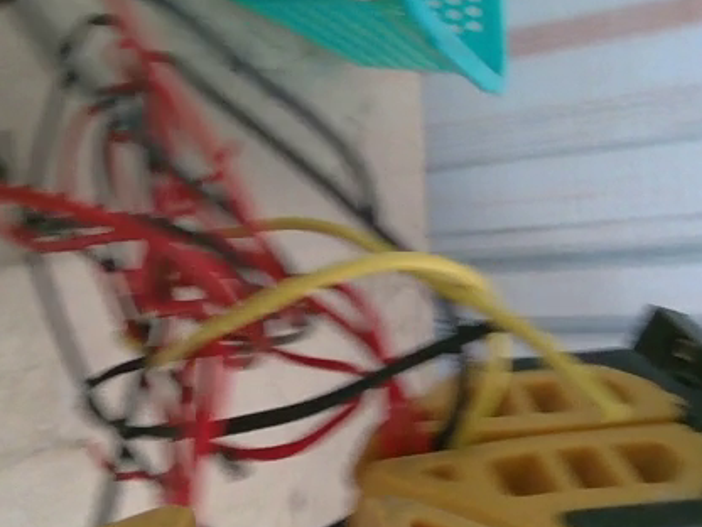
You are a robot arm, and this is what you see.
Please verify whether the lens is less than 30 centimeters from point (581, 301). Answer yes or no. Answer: no
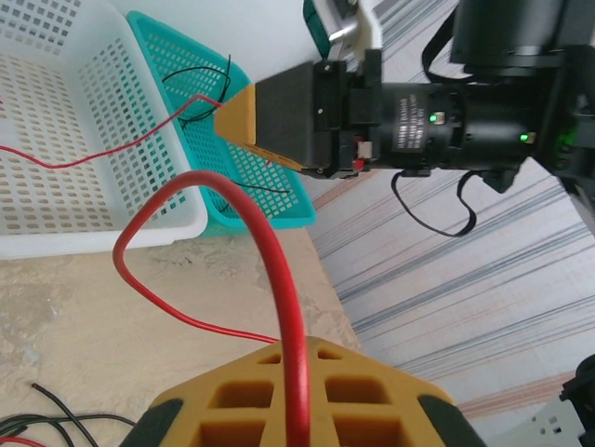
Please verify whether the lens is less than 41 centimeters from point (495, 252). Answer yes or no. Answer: no
